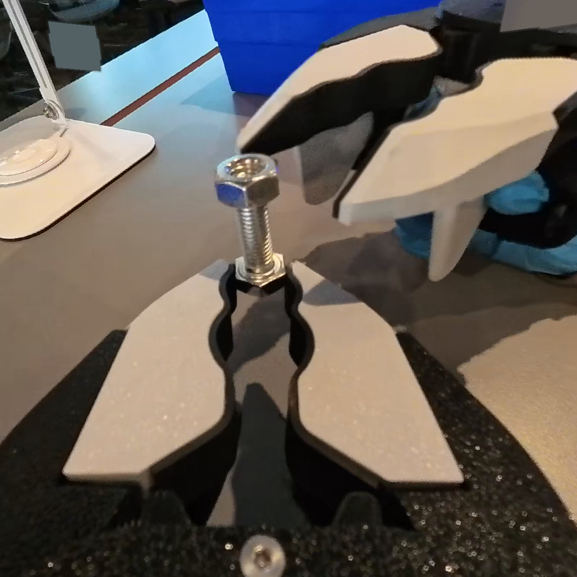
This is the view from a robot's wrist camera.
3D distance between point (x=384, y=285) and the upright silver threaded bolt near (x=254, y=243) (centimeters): 12
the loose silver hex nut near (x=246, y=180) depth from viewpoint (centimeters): 10
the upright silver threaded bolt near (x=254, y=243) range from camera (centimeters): 11
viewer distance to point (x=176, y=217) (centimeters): 28
